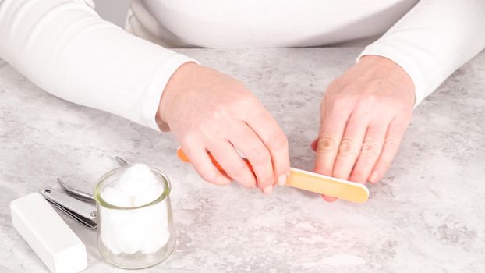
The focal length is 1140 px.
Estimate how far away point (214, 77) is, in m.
1.06
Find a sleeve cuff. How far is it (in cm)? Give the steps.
Pixel: (158, 90)
Endpoints: (145, 125), (175, 54)
Apparent span = sqrt((175 - 145)^2 + (125 - 54)^2) = 77 px
True span ≈ 7.3 cm
Distance from the camera = focal length * true span / apparent span = 1140 * 7.3 / 77 = 108.1 cm
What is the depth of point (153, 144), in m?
1.09
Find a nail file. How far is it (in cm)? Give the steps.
Pixel: (313, 182)
Endpoints: (177, 153), (367, 195)
Apparent span = sqrt((367 - 177)^2 + (195 - 153)^2) = 195 px
True span ≈ 16.9 cm
Distance from the camera = focal length * true span / apparent span = 1140 * 16.9 / 195 = 98.8 cm
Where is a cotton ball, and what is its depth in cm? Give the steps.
Pixel: (136, 179)
Endpoints: (116, 188), (152, 172)
Apparent span = sqrt((152 - 116)^2 + (188 - 172)^2) = 39 px
True span ≈ 3.2 cm
Distance from the camera = focal length * true span / apparent span = 1140 * 3.2 / 39 = 93.5 cm
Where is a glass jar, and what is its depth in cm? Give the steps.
Pixel: (135, 227)
Endpoints: (116, 168), (147, 267)
Apparent span = sqrt((147 - 116)^2 + (267 - 168)^2) = 104 px
True span ≈ 8.4 cm
Distance from the camera = focal length * true span / apparent span = 1140 * 8.4 / 104 = 92.1 cm
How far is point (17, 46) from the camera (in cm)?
117.1
